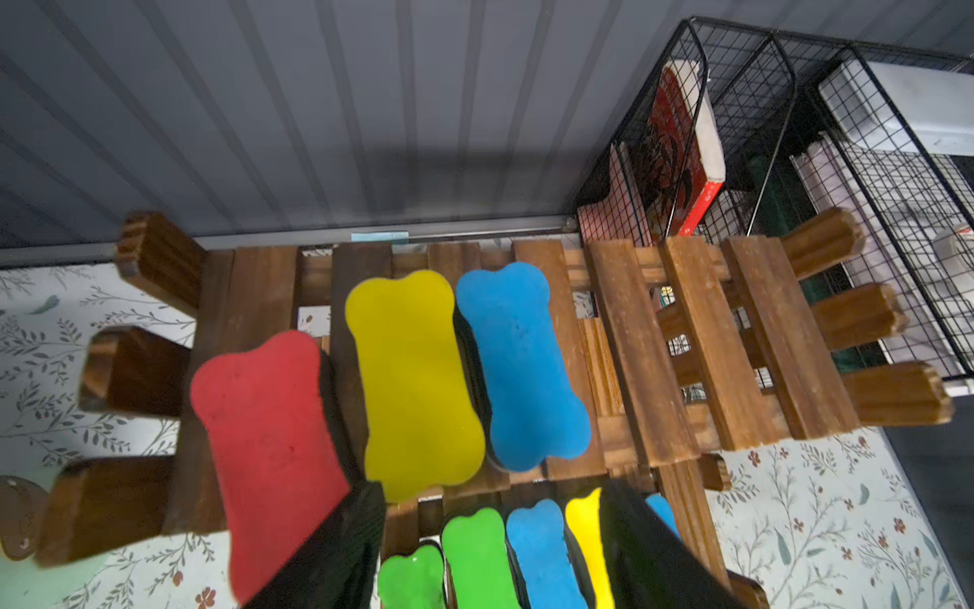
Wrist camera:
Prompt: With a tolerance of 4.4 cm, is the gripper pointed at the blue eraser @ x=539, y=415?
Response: yes

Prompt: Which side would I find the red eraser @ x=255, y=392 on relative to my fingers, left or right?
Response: left

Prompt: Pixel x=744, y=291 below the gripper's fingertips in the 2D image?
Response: no

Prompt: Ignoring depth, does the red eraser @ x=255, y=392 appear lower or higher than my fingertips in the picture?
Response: higher

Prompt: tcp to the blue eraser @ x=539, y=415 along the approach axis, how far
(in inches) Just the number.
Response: 0.9

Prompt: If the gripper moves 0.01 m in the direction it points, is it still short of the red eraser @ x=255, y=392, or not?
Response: yes

